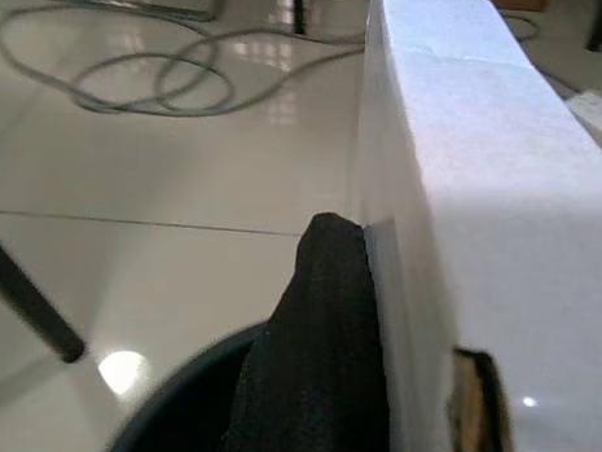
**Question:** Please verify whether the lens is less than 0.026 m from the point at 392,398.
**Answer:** no

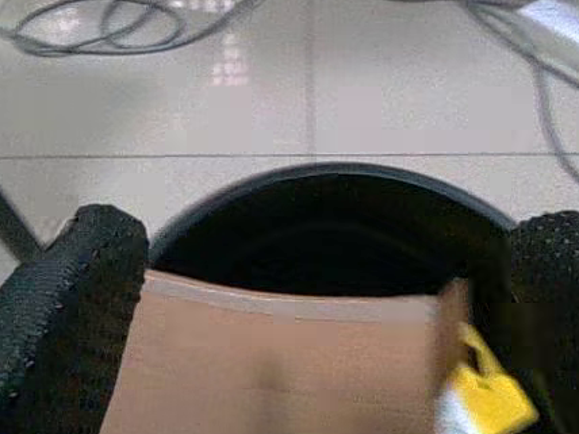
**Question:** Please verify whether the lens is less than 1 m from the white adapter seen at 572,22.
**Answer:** yes

